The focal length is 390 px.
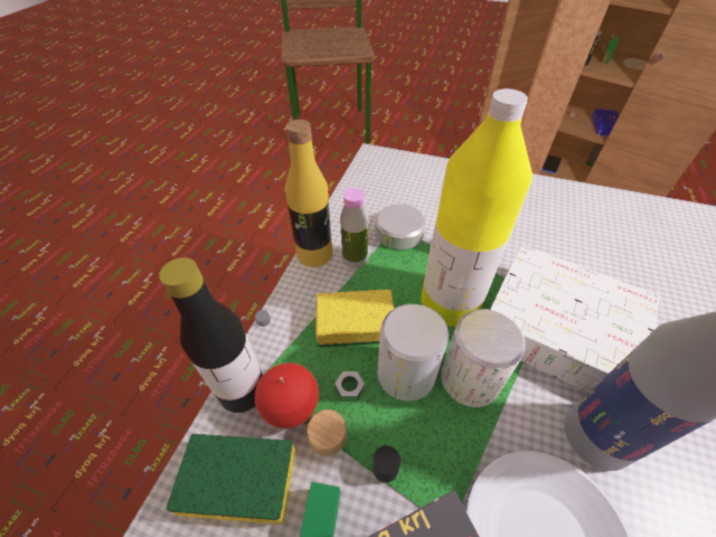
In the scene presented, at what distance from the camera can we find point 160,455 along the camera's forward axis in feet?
3.643

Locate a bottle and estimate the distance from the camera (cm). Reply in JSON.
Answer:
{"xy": [478, 210], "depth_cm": 39.8}

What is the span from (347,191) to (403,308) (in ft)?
0.643

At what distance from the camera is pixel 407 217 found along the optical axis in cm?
65.8

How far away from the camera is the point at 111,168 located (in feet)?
6.689

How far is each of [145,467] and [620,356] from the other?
46.84 inches

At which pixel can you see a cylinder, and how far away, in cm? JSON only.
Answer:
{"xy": [327, 432], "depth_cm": 43.7}

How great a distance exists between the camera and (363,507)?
41.3 cm

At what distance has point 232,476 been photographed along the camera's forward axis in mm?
406

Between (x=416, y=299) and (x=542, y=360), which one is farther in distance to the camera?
(x=416, y=299)

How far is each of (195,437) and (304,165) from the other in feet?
1.143

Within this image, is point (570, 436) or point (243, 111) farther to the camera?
point (243, 111)

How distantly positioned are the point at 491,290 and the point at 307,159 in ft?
1.102

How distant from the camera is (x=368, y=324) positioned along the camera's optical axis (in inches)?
20.44

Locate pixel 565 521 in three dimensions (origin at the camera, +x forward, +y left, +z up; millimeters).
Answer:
(400, -213, -260)

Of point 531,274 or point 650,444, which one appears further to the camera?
point 531,274

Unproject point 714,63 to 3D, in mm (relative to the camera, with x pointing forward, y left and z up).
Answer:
(1325, -1210, 697)

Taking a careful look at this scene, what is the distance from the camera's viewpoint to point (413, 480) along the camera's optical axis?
42.7 cm

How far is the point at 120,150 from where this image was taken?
2150 mm

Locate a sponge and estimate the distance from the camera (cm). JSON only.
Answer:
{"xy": [234, 479], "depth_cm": 40.4}
